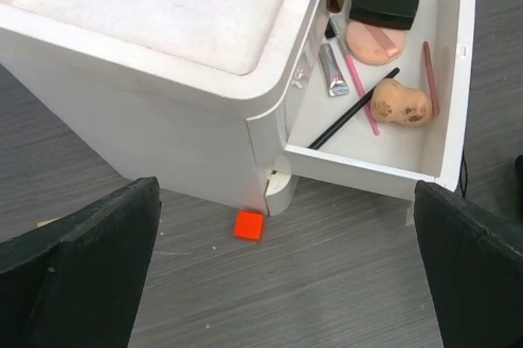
- To push the small red cube @ 251,220 toward the small tube @ 338,88, should I put my hand on the right or left side of the small red cube @ 251,220, as seen from the camera? Return JSON.
- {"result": "left"}
- In the camera image, is it false that the small tube @ 338,88 isn't on the small red cube @ 251,220's left? Return JSON.
- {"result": "no"}
- To drag a selection box from the center of the small red cube @ 251,220 to the center of the small tube @ 338,88 in top-origin pixel coordinates, would the y displacement be positive or negative? Return JSON.
- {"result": "negative"}
